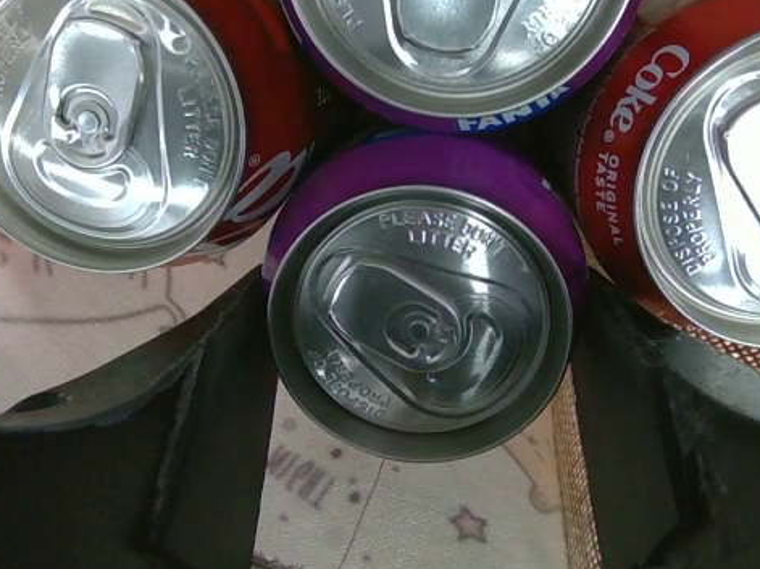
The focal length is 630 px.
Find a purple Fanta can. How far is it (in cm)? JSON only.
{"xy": [426, 261], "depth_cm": 11.0}
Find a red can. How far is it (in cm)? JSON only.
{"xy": [609, 132], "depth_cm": 10.7}
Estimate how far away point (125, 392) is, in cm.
7.8
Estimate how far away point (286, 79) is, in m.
0.11
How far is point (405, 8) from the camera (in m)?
0.10
